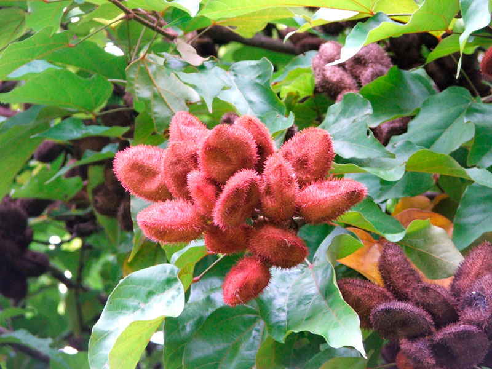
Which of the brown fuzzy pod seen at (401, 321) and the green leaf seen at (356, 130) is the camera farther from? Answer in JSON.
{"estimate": "green leaf"}
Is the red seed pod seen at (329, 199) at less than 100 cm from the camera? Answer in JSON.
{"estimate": true}
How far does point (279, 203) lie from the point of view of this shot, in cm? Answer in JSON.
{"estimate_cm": 50.5}
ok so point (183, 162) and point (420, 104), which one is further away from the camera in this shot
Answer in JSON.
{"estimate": "point (420, 104)"}
